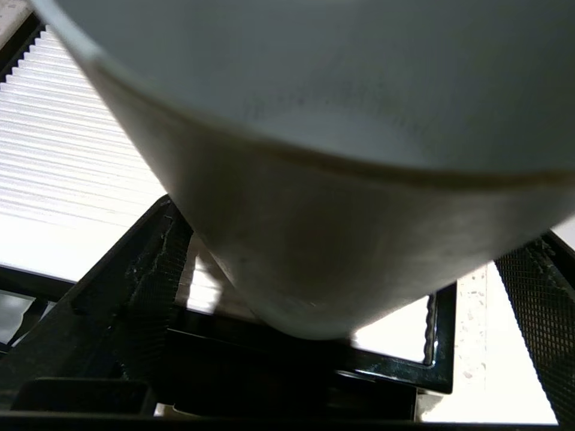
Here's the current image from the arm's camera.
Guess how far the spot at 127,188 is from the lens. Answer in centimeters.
15.3 cm
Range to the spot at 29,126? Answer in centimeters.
16.8 cm
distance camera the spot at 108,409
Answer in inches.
2.6 in
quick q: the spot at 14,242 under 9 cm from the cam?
no
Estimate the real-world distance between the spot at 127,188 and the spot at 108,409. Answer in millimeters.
101 mm
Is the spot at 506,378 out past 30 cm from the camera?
no
